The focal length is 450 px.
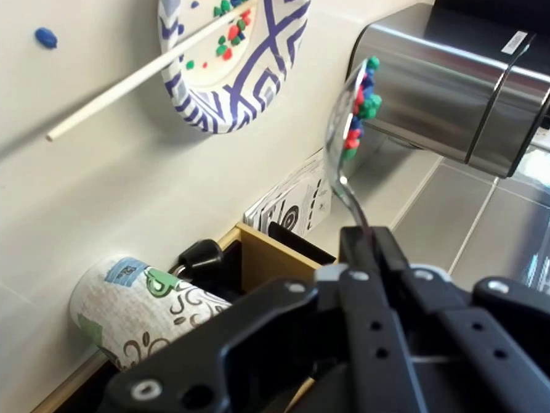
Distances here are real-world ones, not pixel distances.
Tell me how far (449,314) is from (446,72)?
0.45m

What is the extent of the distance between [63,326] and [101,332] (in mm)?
38

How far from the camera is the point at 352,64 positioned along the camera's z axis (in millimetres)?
533

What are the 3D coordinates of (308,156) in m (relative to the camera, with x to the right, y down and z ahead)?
(0.041, -0.061, 0.554)

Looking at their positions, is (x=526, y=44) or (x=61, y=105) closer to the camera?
(x=61, y=105)

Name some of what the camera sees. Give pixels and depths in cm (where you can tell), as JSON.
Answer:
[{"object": "white bowl", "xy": [260, 81], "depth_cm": 34.0}, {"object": "stick", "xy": [130, 85], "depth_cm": 19.6}, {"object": "metal spoon", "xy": [337, 127]}]

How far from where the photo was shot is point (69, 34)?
0.22 m

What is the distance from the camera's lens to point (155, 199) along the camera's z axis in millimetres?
336

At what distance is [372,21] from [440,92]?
0.12 metres

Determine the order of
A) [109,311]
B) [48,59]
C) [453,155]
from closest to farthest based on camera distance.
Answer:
[48,59], [109,311], [453,155]

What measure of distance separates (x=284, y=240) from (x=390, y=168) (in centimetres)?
37.5

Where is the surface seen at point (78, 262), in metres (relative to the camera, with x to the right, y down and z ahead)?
(-0.128, 0.037, 0.297)

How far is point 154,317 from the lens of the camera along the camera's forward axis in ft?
0.91

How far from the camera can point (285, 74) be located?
34.6cm

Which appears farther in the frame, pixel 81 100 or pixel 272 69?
pixel 272 69

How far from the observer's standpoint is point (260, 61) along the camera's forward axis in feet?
1.11

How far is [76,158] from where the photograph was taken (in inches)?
10.19

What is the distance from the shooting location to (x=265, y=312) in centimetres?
10.8
